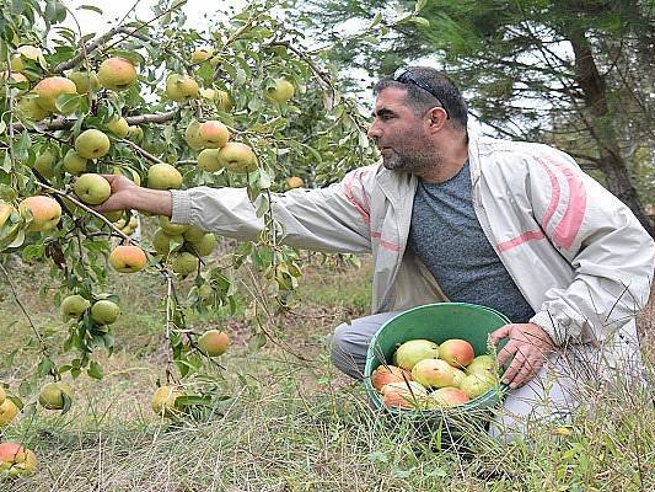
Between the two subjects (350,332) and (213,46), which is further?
(350,332)

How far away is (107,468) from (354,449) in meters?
0.58

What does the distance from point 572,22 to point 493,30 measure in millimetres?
491

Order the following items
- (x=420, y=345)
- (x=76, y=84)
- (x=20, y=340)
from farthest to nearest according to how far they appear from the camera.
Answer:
(x=20, y=340), (x=420, y=345), (x=76, y=84)

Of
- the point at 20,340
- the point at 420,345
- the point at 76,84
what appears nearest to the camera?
the point at 76,84

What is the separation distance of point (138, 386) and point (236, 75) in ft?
6.42

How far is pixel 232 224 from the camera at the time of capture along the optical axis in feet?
7.69

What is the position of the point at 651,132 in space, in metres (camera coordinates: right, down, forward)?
(1.79, -0.63, 5.29)

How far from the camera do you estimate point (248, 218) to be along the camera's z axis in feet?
7.83

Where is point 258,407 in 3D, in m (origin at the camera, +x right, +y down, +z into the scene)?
(-0.17, 0.41, 2.41)

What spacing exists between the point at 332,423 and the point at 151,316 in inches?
119

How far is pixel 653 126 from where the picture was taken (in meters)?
5.25

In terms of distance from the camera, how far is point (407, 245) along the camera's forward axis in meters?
2.64

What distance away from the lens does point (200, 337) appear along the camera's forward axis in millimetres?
2405

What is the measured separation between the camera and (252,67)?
2332mm

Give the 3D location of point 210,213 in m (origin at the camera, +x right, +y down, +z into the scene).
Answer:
(-0.28, -0.08, 2.26)

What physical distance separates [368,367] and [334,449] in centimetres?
23

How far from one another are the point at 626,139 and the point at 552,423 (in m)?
3.75

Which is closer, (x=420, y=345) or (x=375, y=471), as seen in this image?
(x=375, y=471)

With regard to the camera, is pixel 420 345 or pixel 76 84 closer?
pixel 76 84

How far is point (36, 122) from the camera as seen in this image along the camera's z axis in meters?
2.01

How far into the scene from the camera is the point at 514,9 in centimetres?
474

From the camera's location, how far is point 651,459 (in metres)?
1.70
